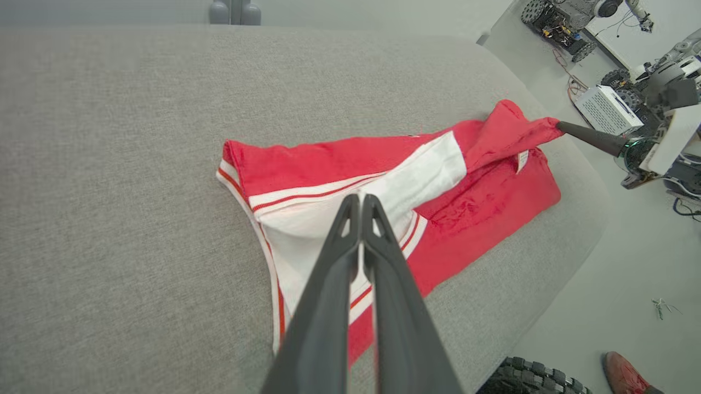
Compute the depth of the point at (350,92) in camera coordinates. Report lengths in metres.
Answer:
0.338 metres.
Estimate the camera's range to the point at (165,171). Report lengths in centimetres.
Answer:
21.0 centimetres.
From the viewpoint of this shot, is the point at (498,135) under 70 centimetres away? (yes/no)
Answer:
Yes.
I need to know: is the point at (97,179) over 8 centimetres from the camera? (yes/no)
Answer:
Yes.
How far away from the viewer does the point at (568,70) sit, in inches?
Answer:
84.1 inches.
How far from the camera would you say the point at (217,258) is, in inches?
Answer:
7.7 inches.
